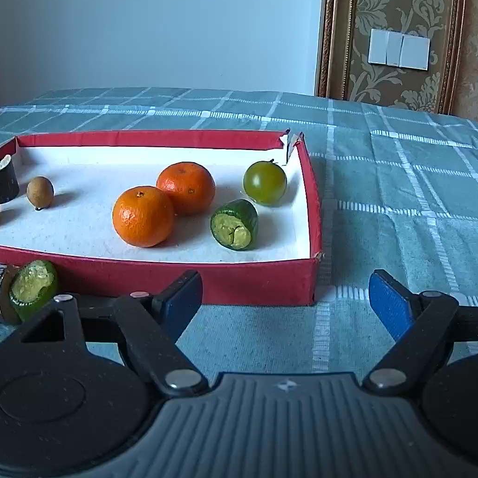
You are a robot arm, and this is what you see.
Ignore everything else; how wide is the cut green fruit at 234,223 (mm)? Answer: Approx. 31 millimeters
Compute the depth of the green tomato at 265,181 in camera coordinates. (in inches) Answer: Approx. 10.5 inches
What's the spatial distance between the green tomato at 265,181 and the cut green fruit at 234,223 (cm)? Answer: Approx. 5.6 centimeters
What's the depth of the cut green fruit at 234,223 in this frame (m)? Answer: Approx. 0.222 meters
